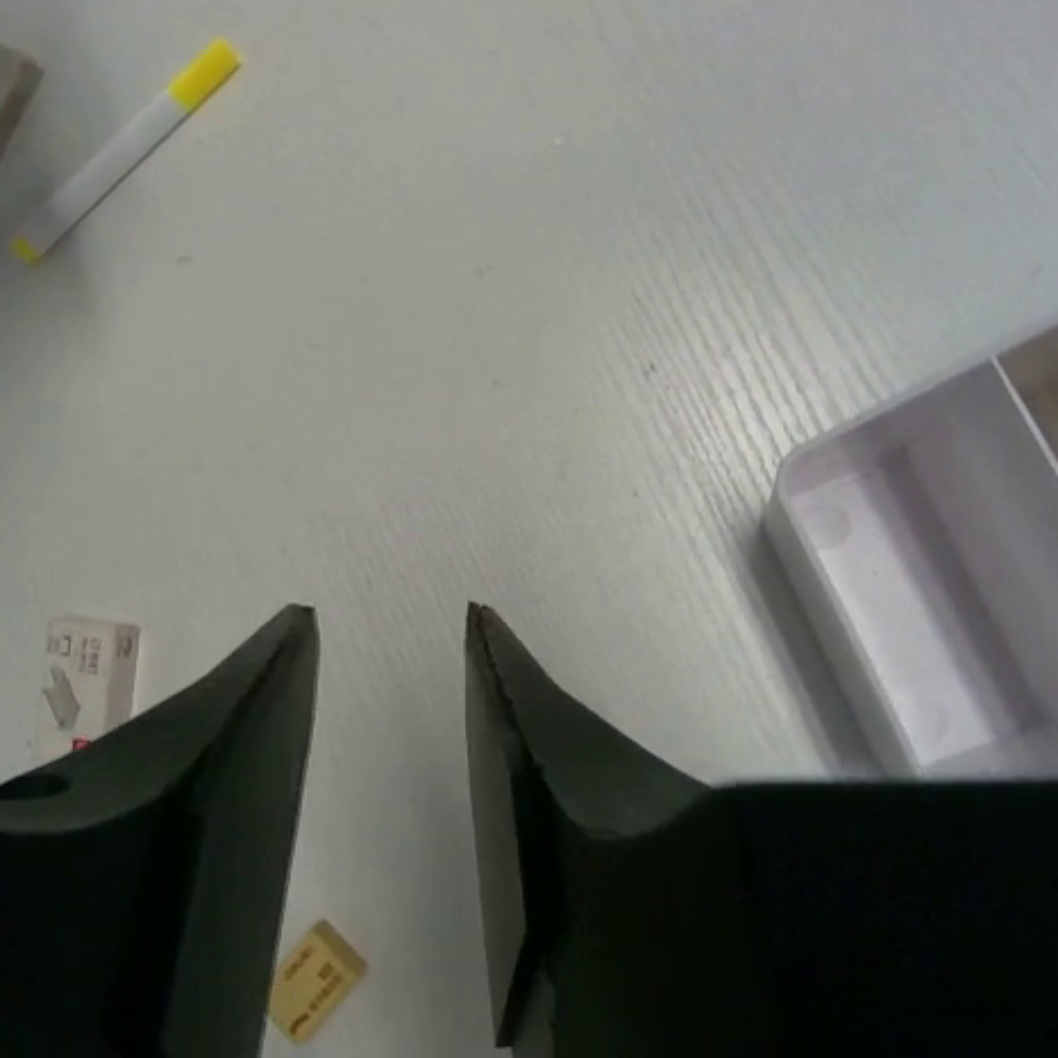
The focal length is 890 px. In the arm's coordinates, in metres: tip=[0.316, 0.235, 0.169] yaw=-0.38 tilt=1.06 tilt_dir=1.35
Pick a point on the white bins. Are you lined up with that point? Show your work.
White bins: pixel (972, 582)
Spot straight below the gripper: (535, 642)
Offset right in the image ≈ 0.130 m
Offset up in the image ≈ 0.016 m
Image right, in the arm's axes = (cos(yaw), sin(yaw)) = (cos(-0.38), sin(-0.38)) = (0.929, -0.371)
Image up, in the arm's axes = (-sin(yaw), cos(yaw)) = (0.371, 0.929)
Move = offset right · image right + offset up · image up = 0.130 · (0.929, -0.371) + 0.016 · (0.371, 0.929) = (0.127, -0.033) m
Target = tip + move = (0.316, 0.235) + (0.127, -0.033) = (0.443, 0.202) m
Distance to move = √(0.127² + (-0.033)²) = 0.131 m
Lined up (within 0.02 m)? 0.131 ≥ 0.02, so no
